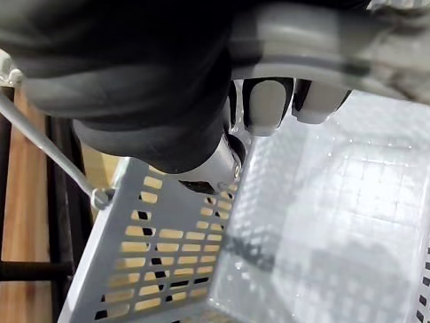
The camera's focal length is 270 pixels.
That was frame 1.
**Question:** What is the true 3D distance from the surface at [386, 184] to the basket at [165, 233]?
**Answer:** 23.8 cm

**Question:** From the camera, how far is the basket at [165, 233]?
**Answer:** 28.3 cm

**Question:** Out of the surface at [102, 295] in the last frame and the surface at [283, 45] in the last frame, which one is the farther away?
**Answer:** The surface at [102, 295] in the last frame

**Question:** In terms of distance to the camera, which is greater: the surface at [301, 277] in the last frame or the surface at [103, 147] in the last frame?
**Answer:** The surface at [301, 277] in the last frame

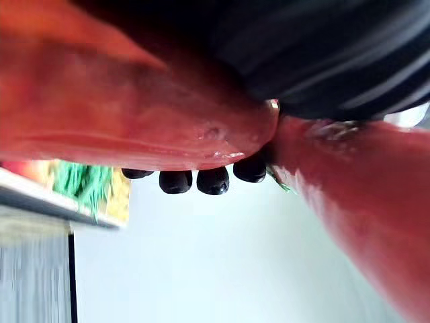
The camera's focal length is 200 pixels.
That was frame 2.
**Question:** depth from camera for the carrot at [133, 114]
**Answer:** 6.8 cm

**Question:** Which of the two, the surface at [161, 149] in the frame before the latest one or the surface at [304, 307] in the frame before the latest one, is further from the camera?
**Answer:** The surface at [304, 307] in the frame before the latest one

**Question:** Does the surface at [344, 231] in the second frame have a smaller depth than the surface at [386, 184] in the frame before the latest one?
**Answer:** Yes

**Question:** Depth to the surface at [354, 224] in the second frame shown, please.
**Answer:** 6.0 cm

